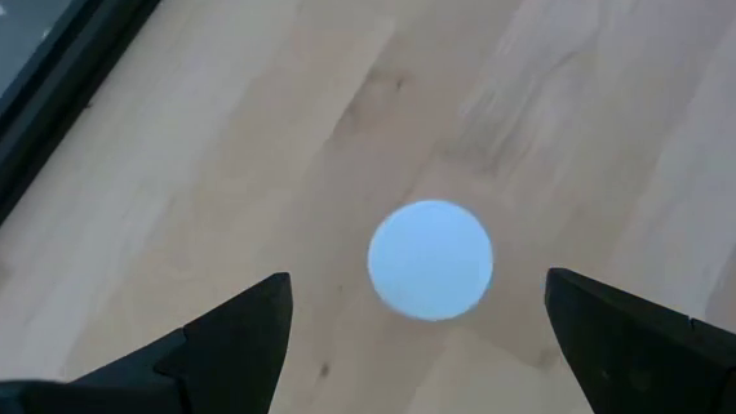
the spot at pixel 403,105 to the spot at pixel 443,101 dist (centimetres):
2.0
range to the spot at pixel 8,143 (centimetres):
19.6
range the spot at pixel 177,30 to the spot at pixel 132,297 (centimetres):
13.4
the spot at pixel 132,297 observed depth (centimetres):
19.5
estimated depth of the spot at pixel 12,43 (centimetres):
21.0
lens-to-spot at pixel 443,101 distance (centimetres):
20.4
